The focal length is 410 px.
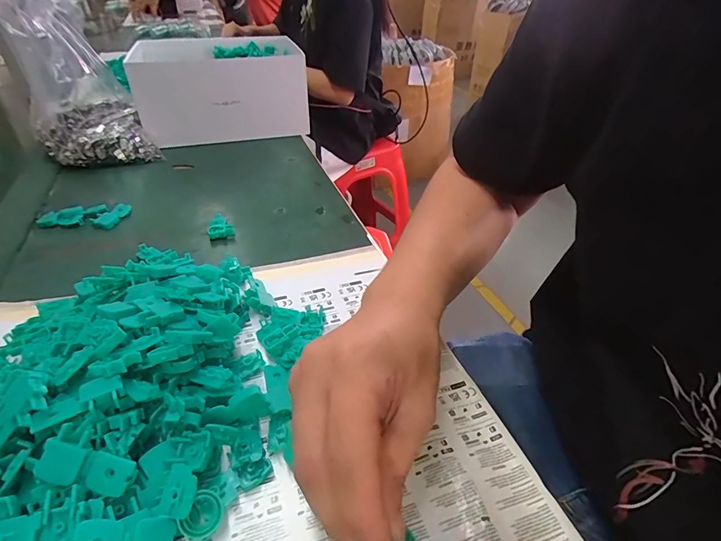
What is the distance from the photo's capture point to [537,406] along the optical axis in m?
0.365

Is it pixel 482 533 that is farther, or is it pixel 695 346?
pixel 695 346

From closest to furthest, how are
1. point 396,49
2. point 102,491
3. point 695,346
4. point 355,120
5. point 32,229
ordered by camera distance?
point 102,491
point 695,346
point 32,229
point 355,120
point 396,49

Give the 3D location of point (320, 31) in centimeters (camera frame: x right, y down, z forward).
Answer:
(-9.8, -58.6, 99.5)

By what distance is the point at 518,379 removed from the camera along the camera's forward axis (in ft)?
1.251

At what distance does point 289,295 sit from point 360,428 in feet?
0.675

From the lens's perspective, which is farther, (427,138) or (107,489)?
(427,138)

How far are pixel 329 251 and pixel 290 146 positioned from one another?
0.289m

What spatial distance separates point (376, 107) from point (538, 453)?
997 millimetres

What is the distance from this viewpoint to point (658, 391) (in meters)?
0.333

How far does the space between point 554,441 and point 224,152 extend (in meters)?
0.574

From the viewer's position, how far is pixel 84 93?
58.3 cm

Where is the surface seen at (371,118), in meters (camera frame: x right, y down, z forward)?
(0.031, -0.425, 1.134)

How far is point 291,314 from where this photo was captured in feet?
1.089

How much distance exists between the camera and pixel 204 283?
347mm

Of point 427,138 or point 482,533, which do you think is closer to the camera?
point 482,533

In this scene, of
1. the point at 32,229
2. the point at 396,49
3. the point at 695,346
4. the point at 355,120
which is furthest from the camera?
the point at 396,49

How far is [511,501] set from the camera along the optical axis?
0.748 feet

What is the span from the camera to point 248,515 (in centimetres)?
22.1

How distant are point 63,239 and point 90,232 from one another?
0.025 metres

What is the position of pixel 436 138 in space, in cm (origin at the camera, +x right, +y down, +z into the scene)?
(37.7, -65.2, 199.9)

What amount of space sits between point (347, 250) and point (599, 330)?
0.248m

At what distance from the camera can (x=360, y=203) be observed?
1688 millimetres
